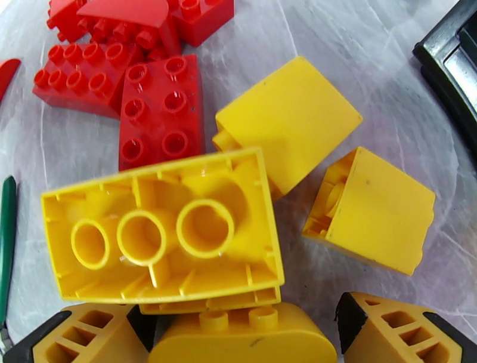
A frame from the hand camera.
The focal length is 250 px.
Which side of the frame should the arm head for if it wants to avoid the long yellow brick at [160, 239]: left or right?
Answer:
right
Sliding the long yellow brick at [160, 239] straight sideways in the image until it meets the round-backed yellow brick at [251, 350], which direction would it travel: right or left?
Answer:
right
